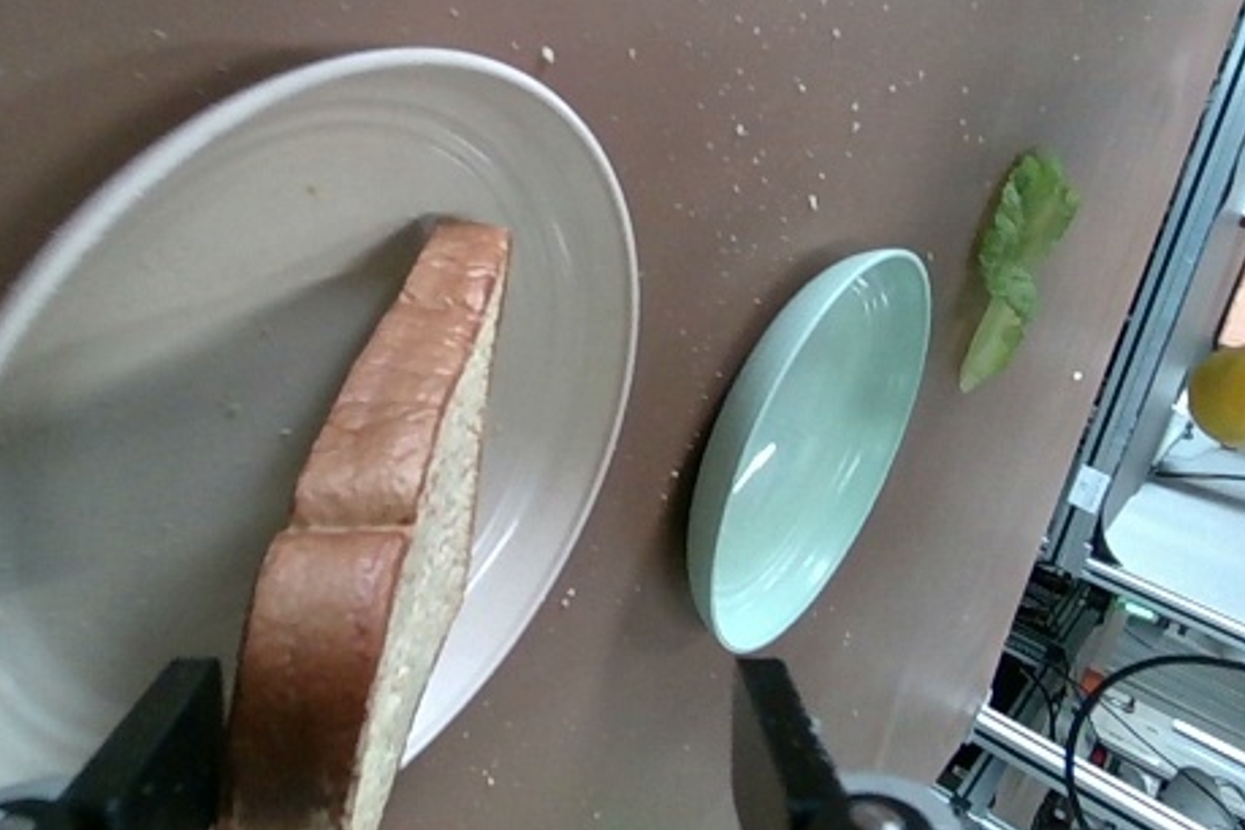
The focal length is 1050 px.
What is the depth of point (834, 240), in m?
0.478
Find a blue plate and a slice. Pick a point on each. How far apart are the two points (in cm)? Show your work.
Blue plate: at (817, 408), depth ~ 51.7 cm
Slice: at (359, 592), depth ~ 15.0 cm
Difference across the image ~ 16.1 cm
Depth difference = 51.7 - 15.0 = 36.7 cm
Distance = sqrt(difference across the image**2 + depth difference**2) = sqrt(16.1**2 + 36.7**2) = 40.1 cm
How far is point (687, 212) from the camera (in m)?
0.365
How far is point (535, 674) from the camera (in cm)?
39.3
